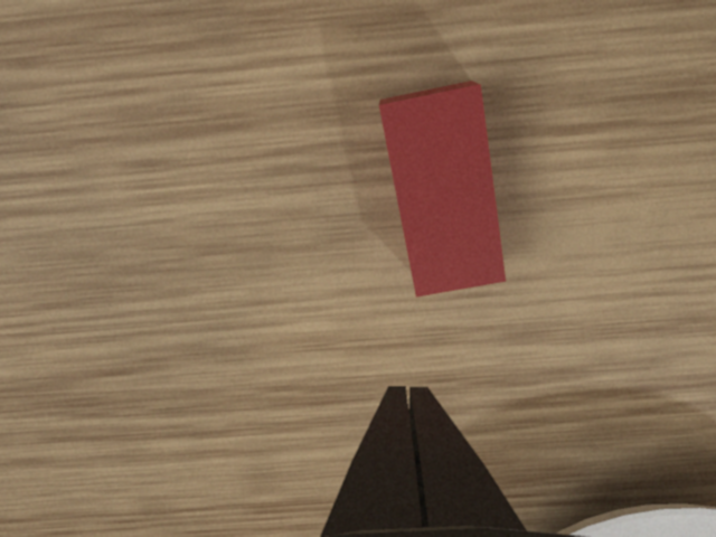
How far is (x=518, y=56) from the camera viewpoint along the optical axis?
0.579 ft

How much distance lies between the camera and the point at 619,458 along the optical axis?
9.08 inches

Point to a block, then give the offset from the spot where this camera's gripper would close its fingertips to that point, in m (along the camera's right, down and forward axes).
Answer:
(444, 187), offset (0.017, -0.050, 0.062)

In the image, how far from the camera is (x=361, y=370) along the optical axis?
0.727 feet

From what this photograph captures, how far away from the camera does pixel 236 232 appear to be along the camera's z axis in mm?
203

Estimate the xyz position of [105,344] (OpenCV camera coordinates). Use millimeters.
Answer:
(-97, 29, 223)

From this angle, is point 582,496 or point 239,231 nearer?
point 239,231

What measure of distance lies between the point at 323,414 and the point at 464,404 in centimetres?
5.7

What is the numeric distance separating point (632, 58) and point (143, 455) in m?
0.239

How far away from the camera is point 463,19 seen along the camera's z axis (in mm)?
174

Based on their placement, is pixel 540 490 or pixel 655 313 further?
pixel 540 490

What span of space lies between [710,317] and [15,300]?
261mm

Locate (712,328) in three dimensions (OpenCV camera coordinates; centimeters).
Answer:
(13.3, 2.3, 20.7)

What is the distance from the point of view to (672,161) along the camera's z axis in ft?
0.609

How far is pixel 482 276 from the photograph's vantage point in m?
0.184

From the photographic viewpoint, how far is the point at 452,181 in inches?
6.79

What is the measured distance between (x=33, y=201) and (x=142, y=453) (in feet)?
0.364
